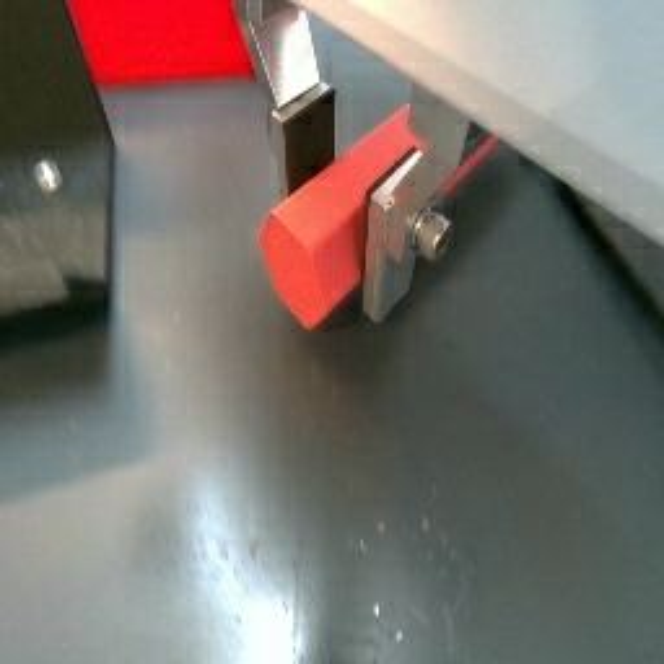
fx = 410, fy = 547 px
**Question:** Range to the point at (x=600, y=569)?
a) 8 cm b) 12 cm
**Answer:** b

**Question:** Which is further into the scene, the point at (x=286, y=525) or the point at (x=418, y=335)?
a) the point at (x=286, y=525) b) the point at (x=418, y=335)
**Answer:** b

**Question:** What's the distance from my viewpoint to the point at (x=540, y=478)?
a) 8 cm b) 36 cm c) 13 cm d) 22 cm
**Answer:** c

